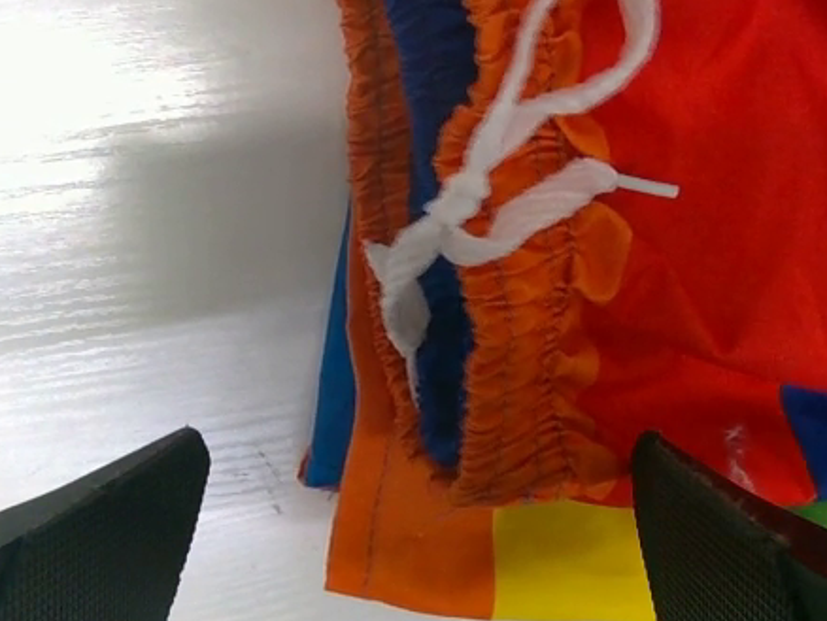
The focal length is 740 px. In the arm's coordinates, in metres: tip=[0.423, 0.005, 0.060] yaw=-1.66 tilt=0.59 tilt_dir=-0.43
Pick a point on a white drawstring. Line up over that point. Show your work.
White drawstring: at (512, 119)
Where the gripper would land: (405, 424)
Error right in the picture ≈ 0.017 m
Error up in the picture ≈ 0.063 m
Picture right, in the arm's axes = (cos(yaw), sin(yaw)) = (cos(-1.66), sin(-1.66)) = (-0.089, -0.996)
Picture up, in the arm's axes = (-sin(yaw), cos(yaw)) = (0.996, -0.089)
Move = error right × picture right + error up × picture up = 0.017 × (-0.089, -0.996) + 0.063 × (0.996, -0.089) = (0.061, -0.023) m
New position = tip + move = (0.423, 0.005) + (0.061, -0.023) = (0.484, -0.018) m
Length of the move = √(0.061² + (-0.023)²) = 0.065 m
Already lined up (within 0.02 m)? 0.065 ≥ 0.02, so no
